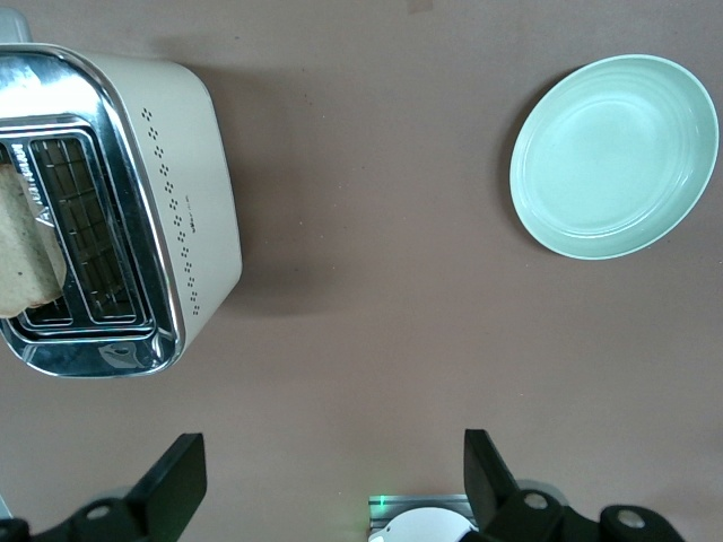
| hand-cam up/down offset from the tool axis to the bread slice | up: 0.064 metres |
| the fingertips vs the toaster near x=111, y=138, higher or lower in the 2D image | lower |
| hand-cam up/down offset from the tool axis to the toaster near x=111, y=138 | up: 0.142 metres |
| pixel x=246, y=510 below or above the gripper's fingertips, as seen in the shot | below |
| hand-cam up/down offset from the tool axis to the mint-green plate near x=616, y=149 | up: 0.166 metres |
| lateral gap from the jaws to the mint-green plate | right: 0.266 metres |
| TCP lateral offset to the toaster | left: 0.158 metres |
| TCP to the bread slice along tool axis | 0.164 metres |
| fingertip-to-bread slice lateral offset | left: 0.239 metres |
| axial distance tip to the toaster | 0.135 metres |
